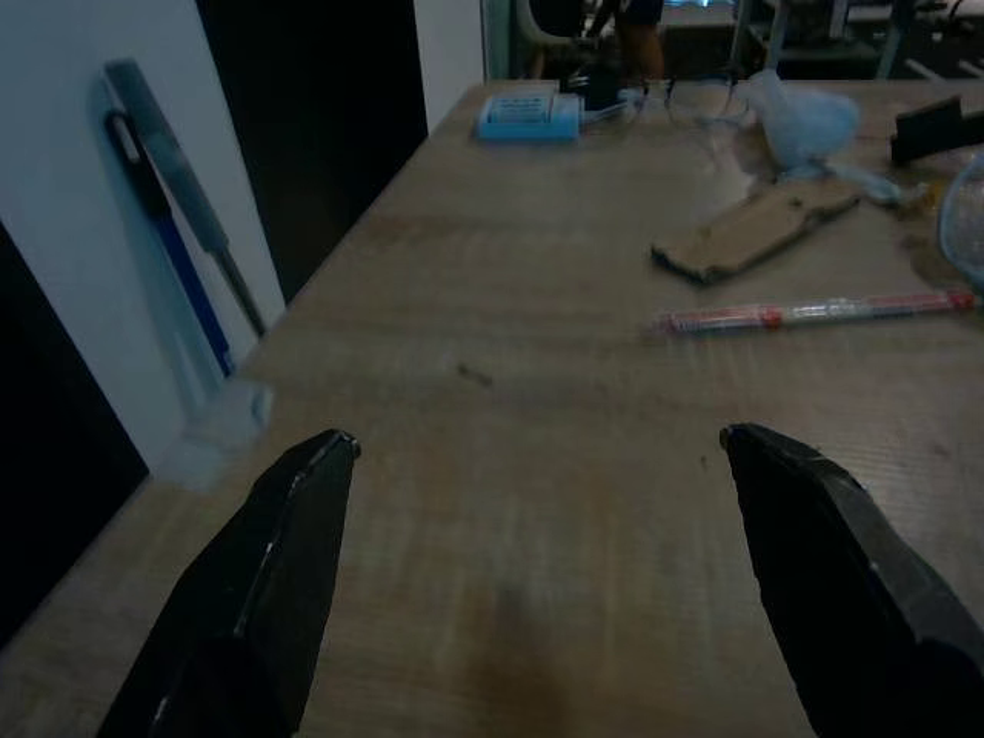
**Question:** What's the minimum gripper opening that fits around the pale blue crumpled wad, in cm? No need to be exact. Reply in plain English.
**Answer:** Around 6 cm across.

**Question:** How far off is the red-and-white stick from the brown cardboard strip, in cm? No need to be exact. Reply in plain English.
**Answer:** Somewhere around 8 cm.

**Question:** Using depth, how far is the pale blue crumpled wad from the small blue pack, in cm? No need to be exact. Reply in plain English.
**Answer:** My estimate is 22 cm.

